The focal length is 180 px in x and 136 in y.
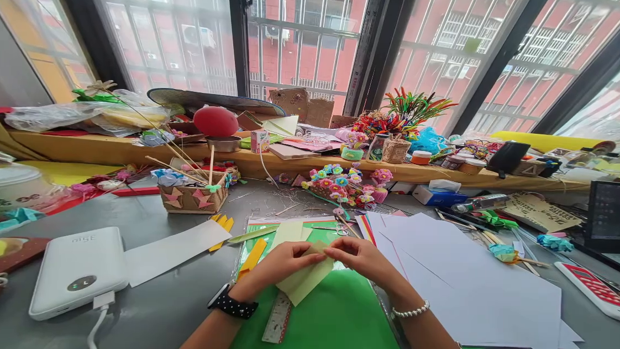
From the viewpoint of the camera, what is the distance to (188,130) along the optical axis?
66.0cm

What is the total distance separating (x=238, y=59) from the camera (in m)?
0.94

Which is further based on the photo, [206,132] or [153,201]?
[206,132]

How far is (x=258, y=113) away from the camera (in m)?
0.95

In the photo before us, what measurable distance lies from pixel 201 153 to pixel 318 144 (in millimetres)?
408

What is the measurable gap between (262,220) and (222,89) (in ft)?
3.74

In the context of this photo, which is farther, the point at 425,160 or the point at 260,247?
the point at 425,160

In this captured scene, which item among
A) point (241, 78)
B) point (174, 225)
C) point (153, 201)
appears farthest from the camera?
point (241, 78)

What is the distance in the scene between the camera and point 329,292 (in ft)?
0.89

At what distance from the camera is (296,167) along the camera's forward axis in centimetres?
58.3

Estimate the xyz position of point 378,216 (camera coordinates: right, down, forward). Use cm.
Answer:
(18.5, 15.0, 45.3)

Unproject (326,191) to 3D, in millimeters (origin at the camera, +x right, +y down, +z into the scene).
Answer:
(52, 71, 535)

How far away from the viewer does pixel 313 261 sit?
0.26 m

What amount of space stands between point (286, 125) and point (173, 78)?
84.2 centimetres

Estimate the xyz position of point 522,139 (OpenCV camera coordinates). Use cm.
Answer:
(132.0, -29.3, 97.7)

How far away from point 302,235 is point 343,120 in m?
0.82

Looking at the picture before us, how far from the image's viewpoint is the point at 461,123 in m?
1.08

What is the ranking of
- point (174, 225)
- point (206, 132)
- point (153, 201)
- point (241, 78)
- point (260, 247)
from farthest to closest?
1. point (241, 78)
2. point (206, 132)
3. point (153, 201)
4. point (174, 225)
5. point (260, 247)

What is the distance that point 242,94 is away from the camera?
1036mm

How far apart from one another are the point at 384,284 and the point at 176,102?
1.15m

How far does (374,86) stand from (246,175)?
952mm

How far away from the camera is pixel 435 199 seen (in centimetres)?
55.8
